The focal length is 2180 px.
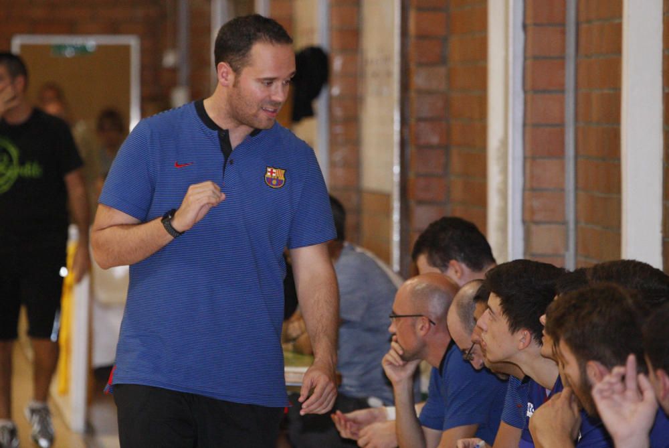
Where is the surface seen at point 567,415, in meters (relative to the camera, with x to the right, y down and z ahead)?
(0.49, 0.40, 4.58)

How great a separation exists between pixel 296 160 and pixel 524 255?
2.50m

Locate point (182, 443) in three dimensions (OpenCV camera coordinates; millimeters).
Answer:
(-390, 565, 5629)

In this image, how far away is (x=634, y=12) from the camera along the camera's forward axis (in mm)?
6605

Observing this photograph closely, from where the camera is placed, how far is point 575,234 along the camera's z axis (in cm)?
805

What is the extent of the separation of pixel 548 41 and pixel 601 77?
0.62m

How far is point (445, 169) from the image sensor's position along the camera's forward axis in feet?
33.5

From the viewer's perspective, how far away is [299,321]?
8.54 metres

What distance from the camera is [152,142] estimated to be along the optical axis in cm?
575

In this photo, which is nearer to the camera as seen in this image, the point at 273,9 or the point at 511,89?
the point at 511,89

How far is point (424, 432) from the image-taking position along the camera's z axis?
663 cm

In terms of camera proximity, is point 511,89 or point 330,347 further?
point 511,89

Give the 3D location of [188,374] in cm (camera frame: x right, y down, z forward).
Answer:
(-37, 39, 562)

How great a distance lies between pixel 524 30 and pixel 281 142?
2400 millimetres

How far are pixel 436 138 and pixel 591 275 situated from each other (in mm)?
5292

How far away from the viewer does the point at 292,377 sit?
741cm

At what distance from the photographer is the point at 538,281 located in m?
5.38

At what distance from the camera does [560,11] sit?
7.99 metres

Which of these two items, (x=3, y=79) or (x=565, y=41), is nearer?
(x=565, y=41)

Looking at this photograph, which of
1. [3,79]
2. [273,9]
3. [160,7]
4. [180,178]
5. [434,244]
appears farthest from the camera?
[160,7]

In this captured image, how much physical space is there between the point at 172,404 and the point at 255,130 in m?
0.82

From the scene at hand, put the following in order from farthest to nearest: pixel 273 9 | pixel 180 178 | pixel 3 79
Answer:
1. pixel 273 9
2. pixel 3 79
3. pixel 180 178

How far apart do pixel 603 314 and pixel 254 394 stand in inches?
71.7
